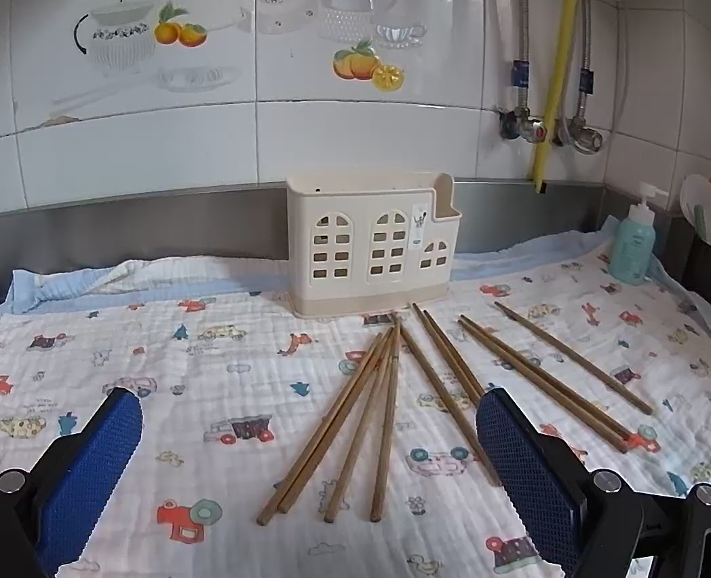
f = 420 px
Comparing how far pixel [219, 274] and pixel [455, 366] are from the camera, the farther is pixel [219, 274].
From the viewpoint of this photo, pixel [496, 573] is 20 centimeters away.
The Euclidean distance from pixel [455, 366] to pixel [279, 555] measures 23 centimeters.
Relative to the camera, pixel [658, 326] sits at a depth of 46 centimeters.
